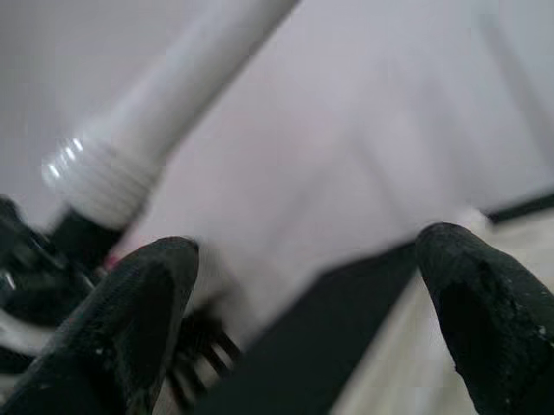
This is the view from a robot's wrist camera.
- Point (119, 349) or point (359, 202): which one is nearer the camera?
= point (119, 349)
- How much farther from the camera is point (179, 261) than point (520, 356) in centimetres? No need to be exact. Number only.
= 2
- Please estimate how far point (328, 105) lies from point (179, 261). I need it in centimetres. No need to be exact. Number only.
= 77
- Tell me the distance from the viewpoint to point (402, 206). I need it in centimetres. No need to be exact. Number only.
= 80
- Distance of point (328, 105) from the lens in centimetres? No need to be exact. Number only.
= 80
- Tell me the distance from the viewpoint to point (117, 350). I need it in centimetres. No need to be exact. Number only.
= 6
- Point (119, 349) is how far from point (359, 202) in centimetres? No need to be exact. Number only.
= 80
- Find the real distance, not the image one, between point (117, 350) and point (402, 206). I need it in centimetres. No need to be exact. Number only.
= 80
